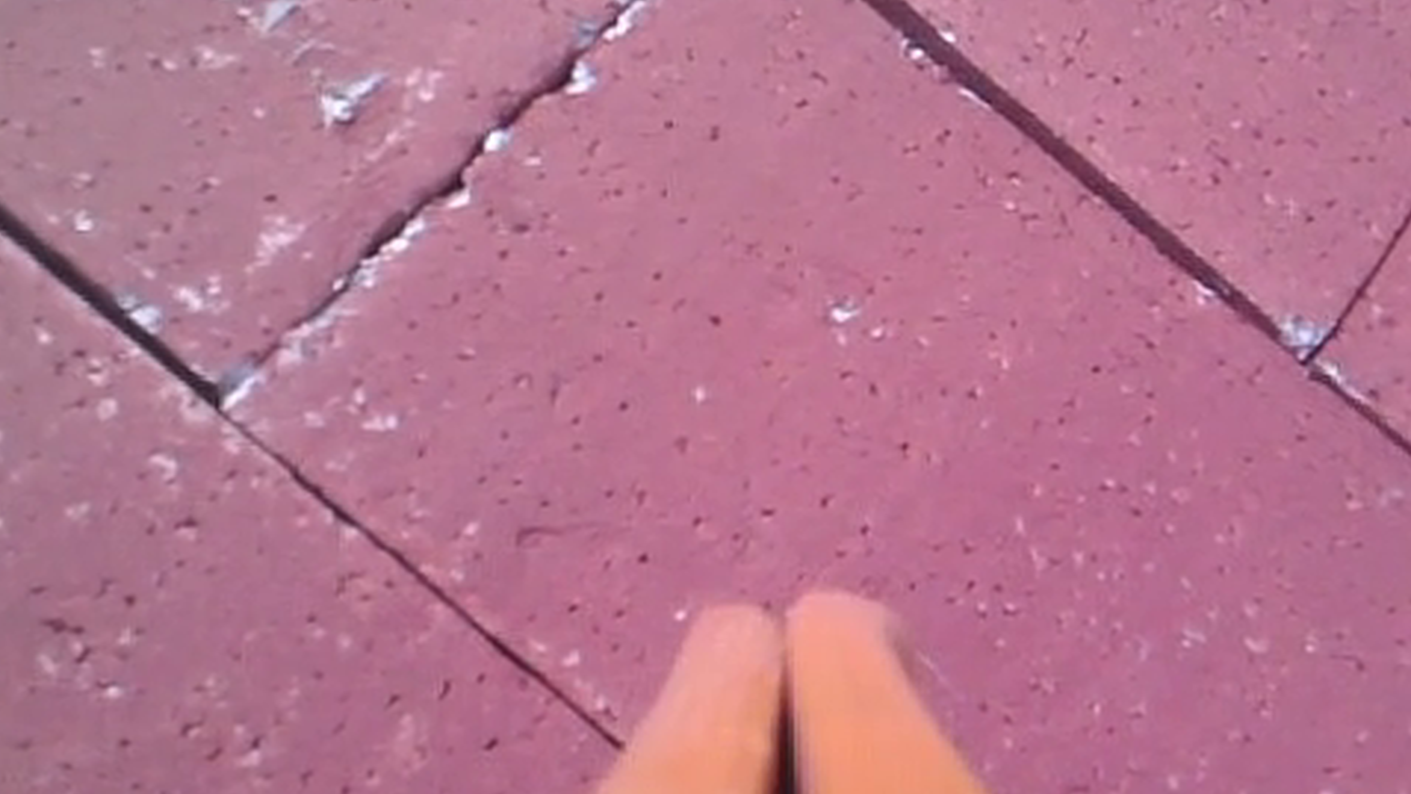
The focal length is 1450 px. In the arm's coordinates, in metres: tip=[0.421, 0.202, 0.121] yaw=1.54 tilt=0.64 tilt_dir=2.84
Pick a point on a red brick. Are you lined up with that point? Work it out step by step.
Red brick: pixel (766, 326)
Going straight down, the gripper lands at: (659, 709)
Gap right in the image ≈ 0.014 m
Gap up in the image ≈ 0.057 m
Image right, in the arm's axes = (cos(yaw), sin(yaw)) = (cos(1.54), sin(1.54)) = (0.031, 1.000)
Image up, in the arm's axes = (-sin(yaw), cos(yaw)) = (-1.000, 0.031)
Move = gap right * image right + gap up * image up = 0.014 * (0.031, 1.000) + 0.057 * (-1.000, 0.031) = (-0.057, 0.016) m
Target = tip + move = (0.421, 0.202) + (-0.057, 0.016) = (0.364, 0.218) m
Distance to move = sqrt((-0.057)^2 + 0.016^2) = 0.059 m
Lined up (within 0.02 m)? 0.059 >= 0.02, so no
